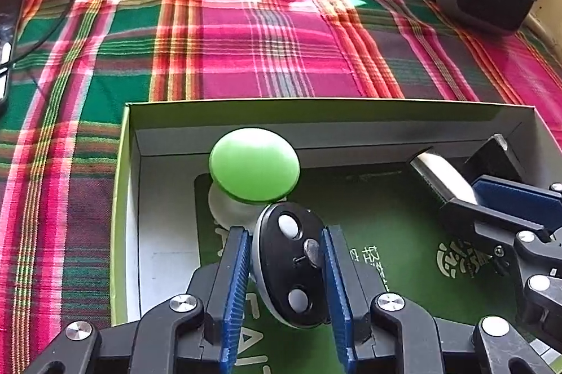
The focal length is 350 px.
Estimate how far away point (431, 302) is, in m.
0.136
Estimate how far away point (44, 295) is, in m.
0.107
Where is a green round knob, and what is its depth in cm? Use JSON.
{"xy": [253, 164], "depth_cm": 12.7}
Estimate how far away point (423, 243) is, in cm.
15.4
